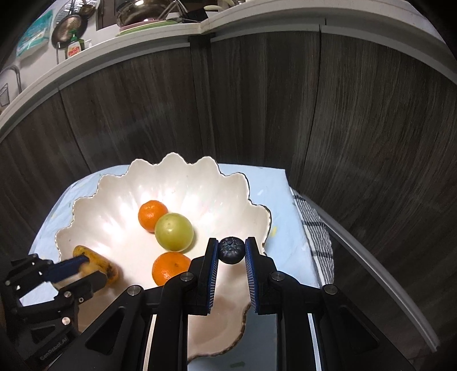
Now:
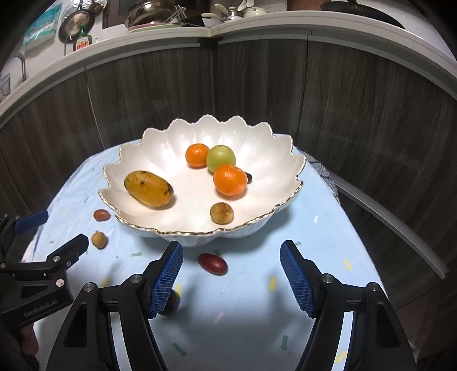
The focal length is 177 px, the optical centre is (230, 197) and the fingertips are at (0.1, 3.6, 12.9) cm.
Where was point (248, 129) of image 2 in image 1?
[222, 179]
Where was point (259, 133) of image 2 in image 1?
[234, 188]
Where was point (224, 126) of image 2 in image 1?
[193, 170]
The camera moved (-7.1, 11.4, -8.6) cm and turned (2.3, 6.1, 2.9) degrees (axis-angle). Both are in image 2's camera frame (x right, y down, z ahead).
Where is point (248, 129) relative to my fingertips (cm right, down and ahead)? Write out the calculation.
Match in image 1: (222, 179)
Lens distortion: too large to triangulate
Depth by eye ≈ 31.3 cm
Right of the camera ≈ 3.3 cm
Down from the camera ≈ -12.8 cm
Offset = (right, down, depth) − fingertips = (3.3, -12.8, 31.3) − (0.1, 3.6, 12.9) = (3.2, -16.4, 18.4) cm
Between the fingers? no
